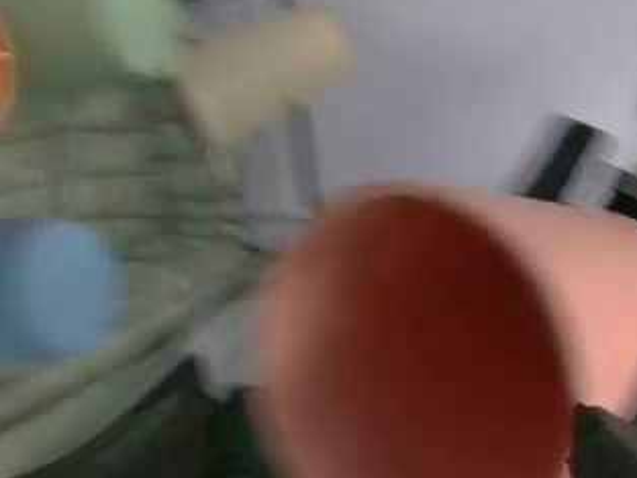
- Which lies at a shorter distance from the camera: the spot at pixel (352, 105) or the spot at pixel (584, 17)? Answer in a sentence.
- The spot at pixel (584, 17) is closer to the camera.
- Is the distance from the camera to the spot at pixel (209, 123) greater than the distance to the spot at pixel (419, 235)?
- yes
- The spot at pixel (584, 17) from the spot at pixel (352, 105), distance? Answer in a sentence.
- I'd say 22.4 cm.
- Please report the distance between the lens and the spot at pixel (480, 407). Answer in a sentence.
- I'd say 21.5 cm.
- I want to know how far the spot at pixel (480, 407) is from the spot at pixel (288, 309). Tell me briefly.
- Around 6.0 cm.
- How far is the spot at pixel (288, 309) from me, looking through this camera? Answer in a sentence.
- The depth is 20.6 cm.
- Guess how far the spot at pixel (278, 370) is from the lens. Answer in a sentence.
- It's about 20.1 cm away.
